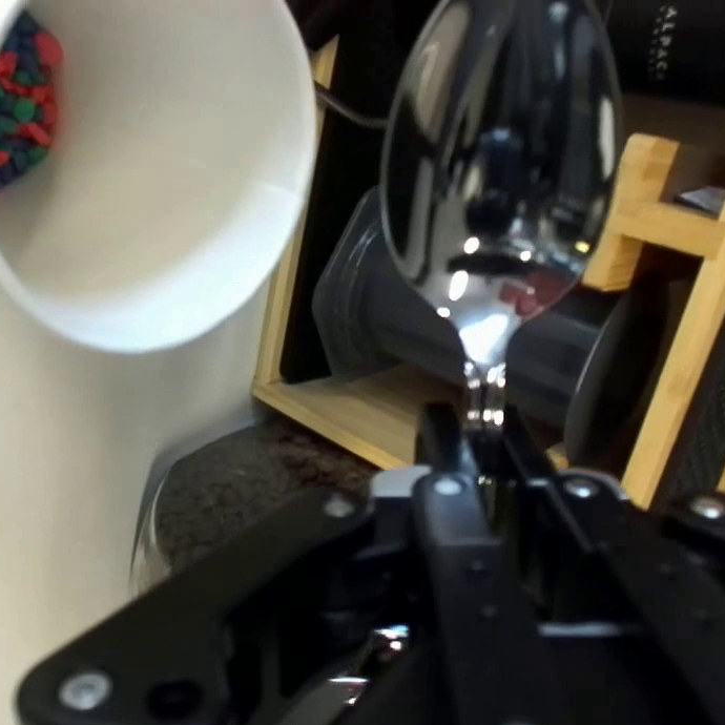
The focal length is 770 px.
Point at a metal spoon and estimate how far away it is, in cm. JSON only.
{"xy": [503, 140], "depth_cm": 13.9}
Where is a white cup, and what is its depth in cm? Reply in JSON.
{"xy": [129, 240], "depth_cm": 22.3}
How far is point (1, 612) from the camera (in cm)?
32.4
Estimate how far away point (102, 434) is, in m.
0.328
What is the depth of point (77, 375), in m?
0.309
